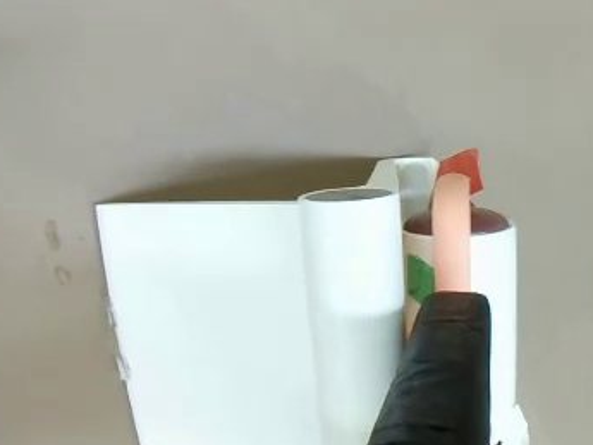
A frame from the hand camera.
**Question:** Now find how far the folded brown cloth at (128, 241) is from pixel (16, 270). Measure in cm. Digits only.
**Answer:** folded brown cloth not found

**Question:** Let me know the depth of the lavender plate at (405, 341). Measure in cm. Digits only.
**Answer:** no lavender plate in this image

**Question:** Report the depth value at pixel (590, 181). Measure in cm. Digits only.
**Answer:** 31

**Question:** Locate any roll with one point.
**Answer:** (337, 335)

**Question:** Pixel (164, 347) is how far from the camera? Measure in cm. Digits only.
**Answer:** 21

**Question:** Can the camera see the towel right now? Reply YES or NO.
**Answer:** NO

